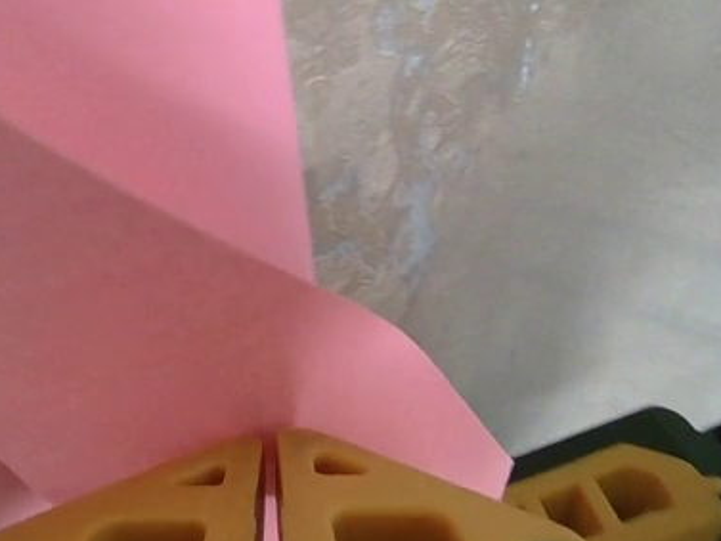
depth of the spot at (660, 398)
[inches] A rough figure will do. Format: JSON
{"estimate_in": 12}
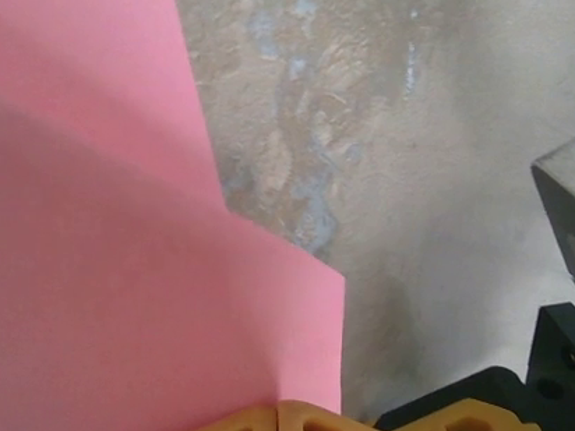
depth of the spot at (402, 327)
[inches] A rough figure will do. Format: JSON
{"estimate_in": 6}
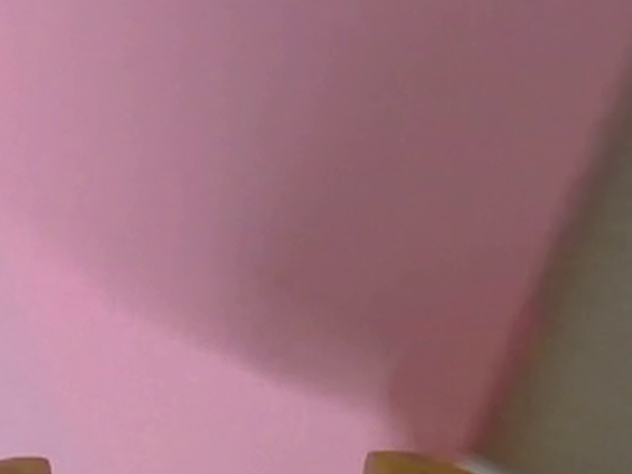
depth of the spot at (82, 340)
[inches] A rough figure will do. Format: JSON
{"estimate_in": 5}
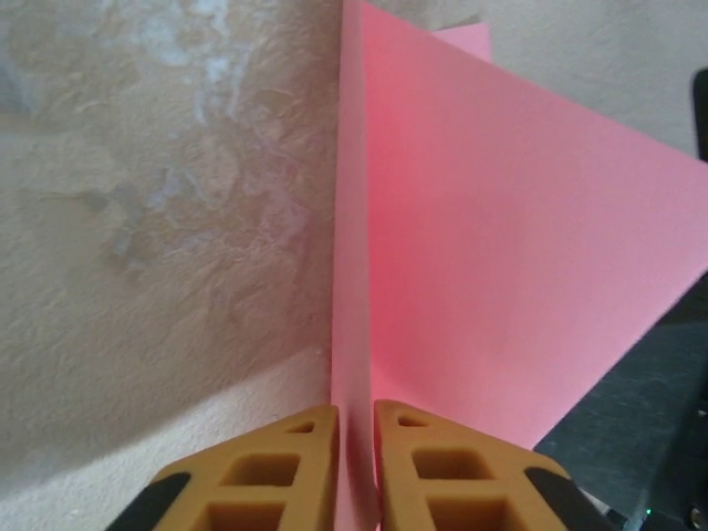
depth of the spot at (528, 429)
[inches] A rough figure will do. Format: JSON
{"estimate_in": 4}
